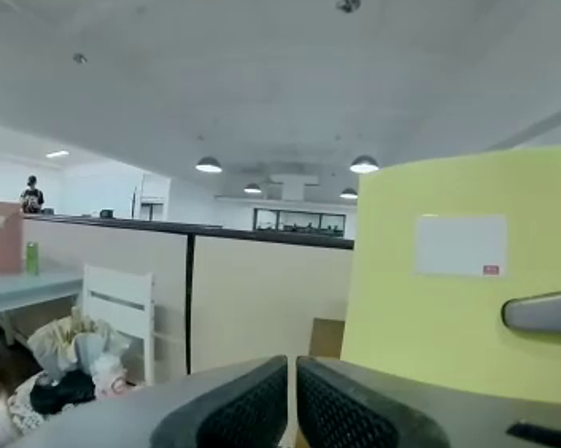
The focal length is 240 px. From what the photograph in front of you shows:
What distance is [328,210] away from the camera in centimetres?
657.9

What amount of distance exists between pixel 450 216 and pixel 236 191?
698.5cm

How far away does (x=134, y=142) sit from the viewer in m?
4.299

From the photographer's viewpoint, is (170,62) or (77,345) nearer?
(77,345)

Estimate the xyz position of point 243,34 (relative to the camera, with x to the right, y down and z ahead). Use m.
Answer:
(-0.465, -2.417, 2.621)

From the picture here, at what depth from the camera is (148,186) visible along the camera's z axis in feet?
17.704

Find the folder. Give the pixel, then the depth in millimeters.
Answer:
(472, 267), 183 millimeters

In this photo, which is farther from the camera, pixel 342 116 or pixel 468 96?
pixel 342 116

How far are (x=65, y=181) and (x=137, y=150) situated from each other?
73.93 inches

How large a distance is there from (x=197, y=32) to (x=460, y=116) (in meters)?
3.646

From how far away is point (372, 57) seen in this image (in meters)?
2.819

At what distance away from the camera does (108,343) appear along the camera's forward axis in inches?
26.33

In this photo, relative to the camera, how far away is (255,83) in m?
3.537

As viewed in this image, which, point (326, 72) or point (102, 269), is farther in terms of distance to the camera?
point (326, 72)

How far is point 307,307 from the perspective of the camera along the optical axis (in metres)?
0.802

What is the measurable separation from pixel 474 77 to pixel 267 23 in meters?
2.633

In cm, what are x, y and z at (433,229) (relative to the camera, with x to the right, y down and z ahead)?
(15.4, 0.4, 21.8)

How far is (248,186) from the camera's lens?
6.693 m
